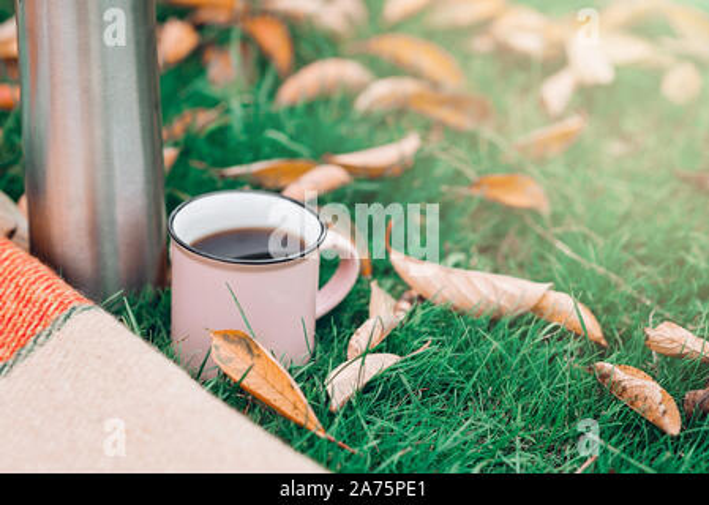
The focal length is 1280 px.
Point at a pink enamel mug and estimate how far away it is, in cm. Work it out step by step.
Position in the image: (253, 281)
Edge pixels: (172, 286), (359, 265)
Span in pixels = √((359 - 172)² + (286 - 265)²) = 188 px
Physical span ≈ 10.1 cm
Distance from the camera = focal length × physical span / span in pixels = 1280 × 10.1 / 188 = 68.8 cm
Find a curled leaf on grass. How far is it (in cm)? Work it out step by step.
Position in the image: (493, 294)
Edge pixels: (392, 264), (599, 325)
Span in pixels = √((599 - 392)² + (325 - 264)²) = 216 px
Physical span ≈ 12.8 cm
Distance from the camera = focal length × physical span / span in pixels = 1280 × 12.8 / 216 = 75.9 cm
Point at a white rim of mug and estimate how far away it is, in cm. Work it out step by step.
Position in the image: (247, 261)
Edge pixels: (168, 224), (324, 235)
Span in pixels = √((324 - 168)² + (235 - 224)²) = 156 px
Physical span ≈ 8.4 cm
Distance from the camera = focal length × physical span / span in pixels = 1280 × 8.4 / 156 = 68.9 cm
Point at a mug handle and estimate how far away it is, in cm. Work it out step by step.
Position in the image: (340, 275)
Edge pixels: (319, 317), (346, 239)
Span in pixels = √((346 - 319)² + (317 - 239)²) = 83 px
Physical span ≈ 4.9 cm
Distance from the camera = focal length × physical span / span in pixels = 1280 × 4.9 / 83 = 75.6 cm
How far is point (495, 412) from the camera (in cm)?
69.9
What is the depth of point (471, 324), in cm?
75.0
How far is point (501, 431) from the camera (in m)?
0.690
